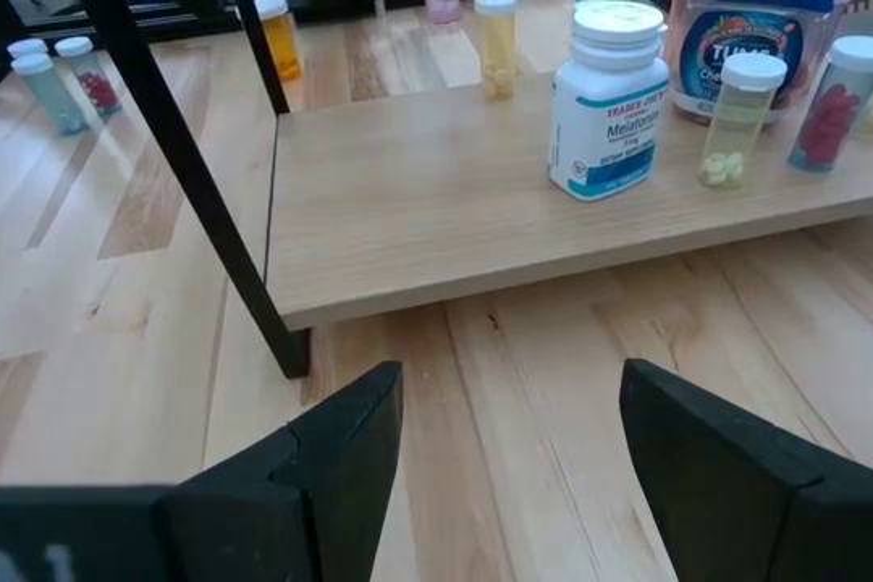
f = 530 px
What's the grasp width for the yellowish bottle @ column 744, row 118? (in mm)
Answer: 23mm
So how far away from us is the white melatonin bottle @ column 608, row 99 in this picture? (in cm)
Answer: 23.7cm
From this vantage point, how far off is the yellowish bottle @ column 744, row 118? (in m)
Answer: 0.251m
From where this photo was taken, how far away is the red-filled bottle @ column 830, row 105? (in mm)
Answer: 261mm
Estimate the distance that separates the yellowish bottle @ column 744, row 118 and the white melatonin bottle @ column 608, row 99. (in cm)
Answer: 7.0cm
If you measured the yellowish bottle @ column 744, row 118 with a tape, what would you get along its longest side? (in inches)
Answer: 2.5in
